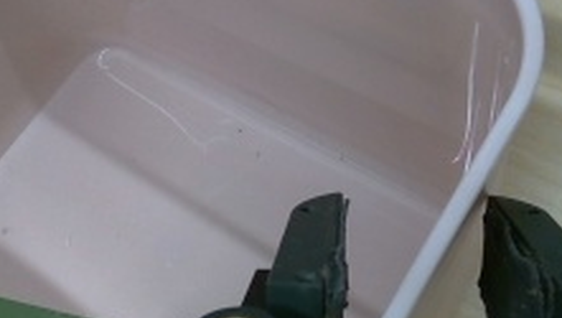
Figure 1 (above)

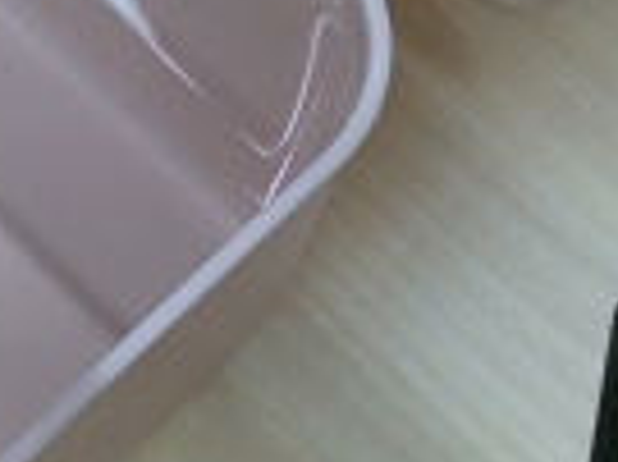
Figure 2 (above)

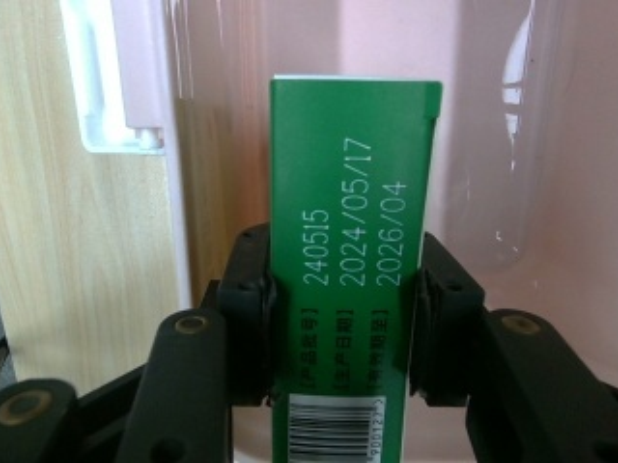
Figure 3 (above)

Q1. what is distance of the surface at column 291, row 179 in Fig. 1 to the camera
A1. Approximately 225 millimeters.

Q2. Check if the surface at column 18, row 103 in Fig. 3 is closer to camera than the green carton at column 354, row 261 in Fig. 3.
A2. No.

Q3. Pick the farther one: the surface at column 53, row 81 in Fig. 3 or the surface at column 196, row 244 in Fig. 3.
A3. The surface at column 53, row 81 in Fig. 3.

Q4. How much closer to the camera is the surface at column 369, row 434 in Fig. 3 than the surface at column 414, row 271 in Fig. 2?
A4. 177 millimeters.

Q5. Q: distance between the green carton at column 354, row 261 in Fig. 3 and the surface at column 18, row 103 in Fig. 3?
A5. Approximately 216 millimeters.

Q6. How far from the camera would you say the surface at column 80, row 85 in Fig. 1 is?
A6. Approximately 278 millimeters.

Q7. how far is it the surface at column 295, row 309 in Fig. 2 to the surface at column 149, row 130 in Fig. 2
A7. Approximately 62 millimeters.

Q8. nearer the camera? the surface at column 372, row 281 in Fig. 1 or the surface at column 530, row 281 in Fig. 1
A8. The surface at column 530, row 281 in Fig. 1.

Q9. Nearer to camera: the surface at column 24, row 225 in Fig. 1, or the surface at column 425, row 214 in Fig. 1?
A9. The surface at column 425, row 214 in Fig. 1.

